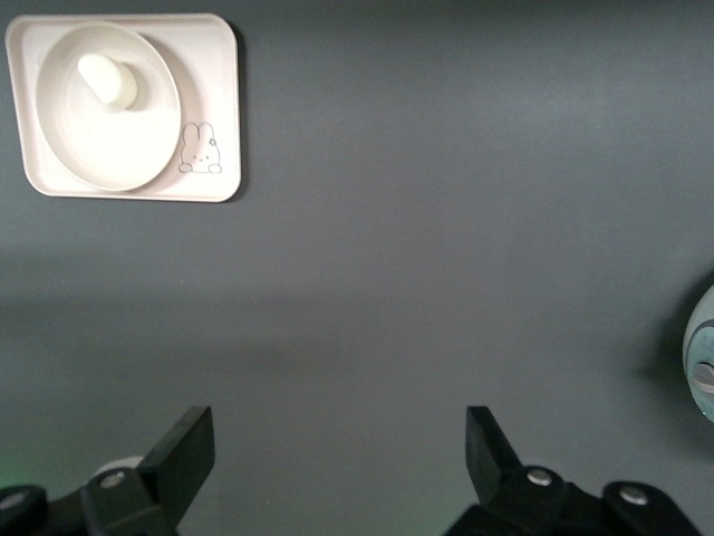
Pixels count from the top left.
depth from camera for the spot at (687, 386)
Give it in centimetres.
Roughly 53.8 centimetres.
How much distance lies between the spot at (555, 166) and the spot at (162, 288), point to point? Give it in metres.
I get 0.537 metres.
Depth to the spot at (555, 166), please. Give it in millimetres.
It's roughly 502 millimetres from the lens.
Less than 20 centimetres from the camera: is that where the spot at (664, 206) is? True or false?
False
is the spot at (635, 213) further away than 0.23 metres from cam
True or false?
True
